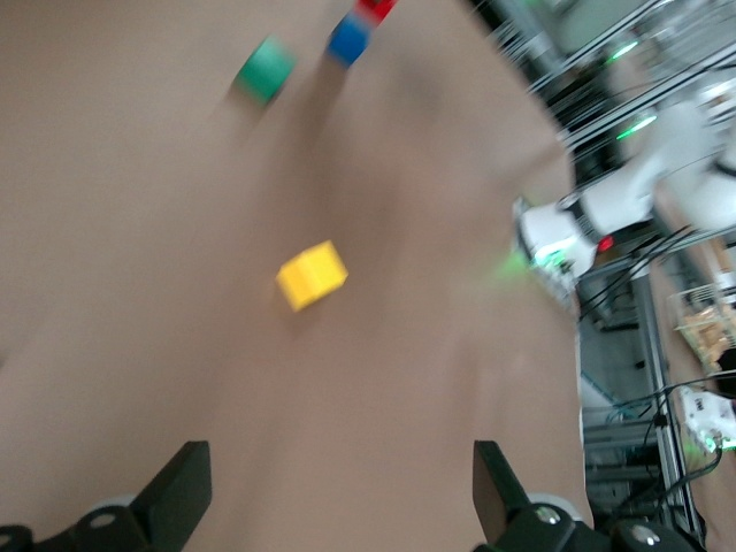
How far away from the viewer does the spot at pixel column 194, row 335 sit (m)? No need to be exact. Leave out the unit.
0.44
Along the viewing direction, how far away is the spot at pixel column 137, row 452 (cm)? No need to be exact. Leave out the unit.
37
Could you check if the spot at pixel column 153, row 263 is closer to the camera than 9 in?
no
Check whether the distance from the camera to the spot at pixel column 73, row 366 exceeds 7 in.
yes
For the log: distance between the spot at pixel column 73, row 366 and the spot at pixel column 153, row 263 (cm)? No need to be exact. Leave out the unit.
12
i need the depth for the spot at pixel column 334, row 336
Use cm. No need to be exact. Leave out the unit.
55
